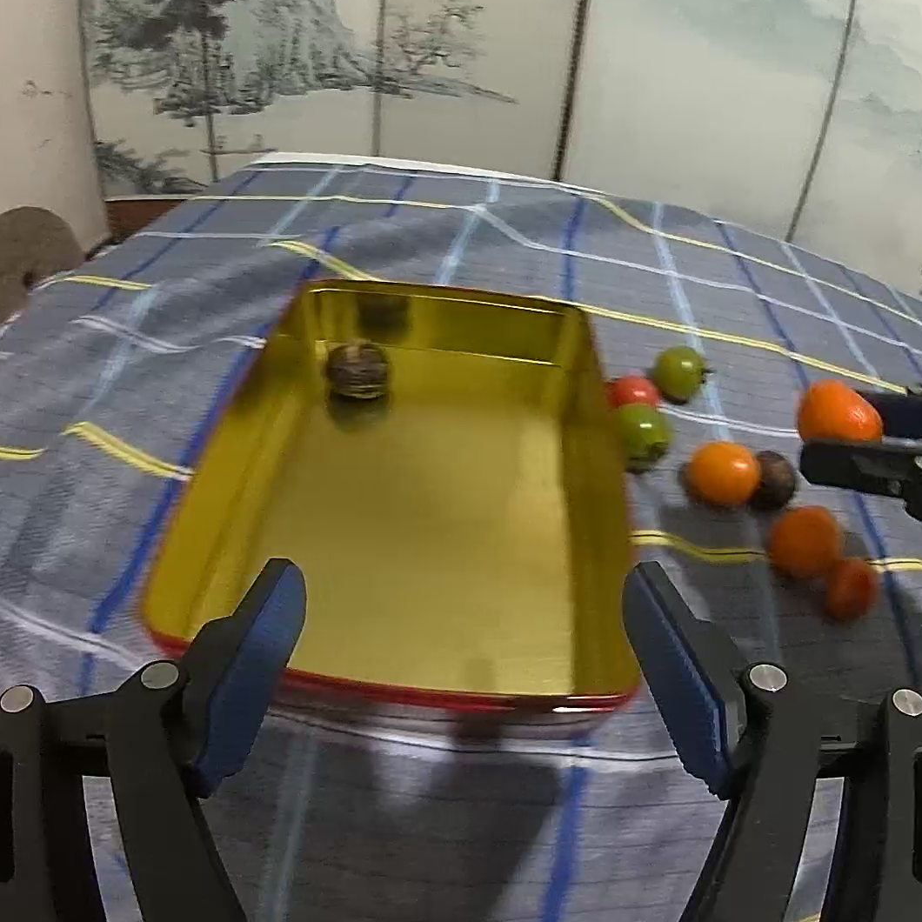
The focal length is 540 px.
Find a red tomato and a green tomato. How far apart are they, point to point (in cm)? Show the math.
Red tomato: at (631, 388), depth ≈ 29.9 cm
Green tomato: at (644, 430), depth ≈ 26.9 cm
Offset in the image plane ≈ 2.4 cm
Depth offset = 29.9 - 26.9 = 3.0 cm
Straight-line distance = √(offset in the image plane² + depth offset²) = √(2.4² + 3.0²) = 3.8 cm
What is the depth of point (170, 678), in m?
0.070
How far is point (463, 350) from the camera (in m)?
0.346
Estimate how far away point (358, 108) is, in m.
1.098
